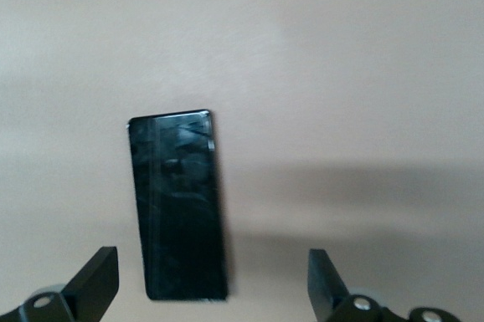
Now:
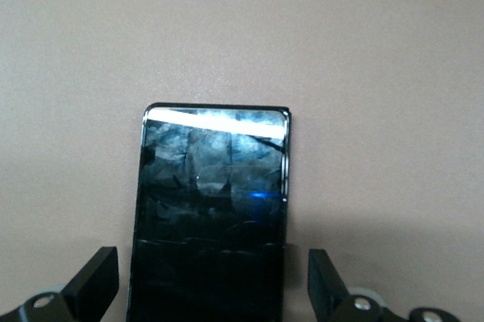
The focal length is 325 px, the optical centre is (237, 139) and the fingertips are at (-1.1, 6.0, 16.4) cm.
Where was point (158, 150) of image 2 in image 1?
[140, 147]
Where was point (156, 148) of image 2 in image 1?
[138, 145]
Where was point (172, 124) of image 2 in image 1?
[143, 129]
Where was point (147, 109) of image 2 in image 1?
[127, 124]
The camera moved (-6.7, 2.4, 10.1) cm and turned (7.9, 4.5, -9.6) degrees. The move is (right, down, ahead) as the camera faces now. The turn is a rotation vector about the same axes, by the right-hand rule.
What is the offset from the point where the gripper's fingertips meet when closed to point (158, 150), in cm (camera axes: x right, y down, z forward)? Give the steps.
Match in image 1: (140, 147)
Lens distortion: small
With the camera's turn undone = (140, 147) rotated by (-7.9, -4.5, 9.6) degrees = (107, 174)
Parallax in x = 107 - 158 = -51 px
Pixels from centre = 107 - 237 = -130 px
Depth = (focal length * move right - pixels from centre * move ahead) / parallax = (325 * (-6.7) - (-130) * 10.1) / (-51) = (-2177.5 - (-1313)) / (-51) = -864.5 / (-51) = 17.0 cm
Right of the camera = (x - centre x) * depth / focal length = (158 - 237) * 17.0 / 325 = -4.1 cm
Down from the camera = (y - centre y) * depth / focal length = (150 - 139) * 17.0 / 325 = 0.6 cm
From the fingertips = (right, down, depth) - fingertips = (-4.1, 0.6, 17.0) - (-1.1, 6.0, 16.4) = (-3.0, -5.4, 0.6) cm
Is that point where the fingertips would close? no
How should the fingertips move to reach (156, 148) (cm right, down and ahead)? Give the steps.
Match in image 1: (138, 145)
Lens distortion: small
With the camera's turn undone = (138, 145) rotated by (-7.9, -4.5, 9.6) degrees = (105, 171)
Parallax in x = 105 - 156 = -51 px
Pixels from centre = 105 - 237 = -132 px
Depth = (focal length * move right - pixels from centre * move ahead) / parallax = (325 * (-6.7) - (-132) * 10.1) / (-51) = (-2177.5 - (-1333.2)) / (-51) = -844.3 / (-51) = 16.6 cm
Right of the camera = (x - centre x) * depth / focal length = (156 - 237) * 16.6 / 325 = -4.1 cm
Down from the camera = (y - centre y) * depth / focal length = (148 - 139) * 16.6 / 325 = 0.5 cm
From the fingertips = (right, down, depth) - fingertips = (-4.1, 0.5, 16.6) - (-1.1, 6.0, 16.4) = (-3.0, -5.5, 0.2) cm
Is that point where the fingertips would close? no
